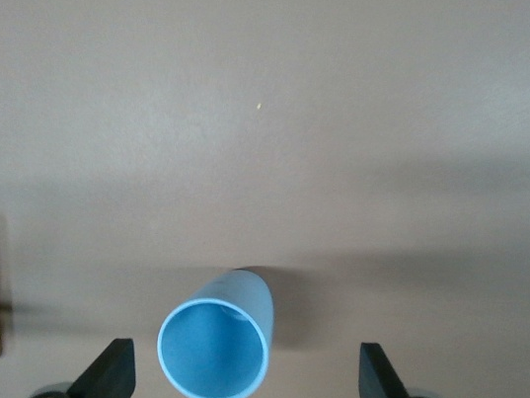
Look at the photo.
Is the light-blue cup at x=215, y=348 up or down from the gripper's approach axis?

Go down.

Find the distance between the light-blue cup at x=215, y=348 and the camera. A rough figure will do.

325 millimeters from the camera.

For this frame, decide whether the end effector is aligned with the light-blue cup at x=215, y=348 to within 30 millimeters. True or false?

False.

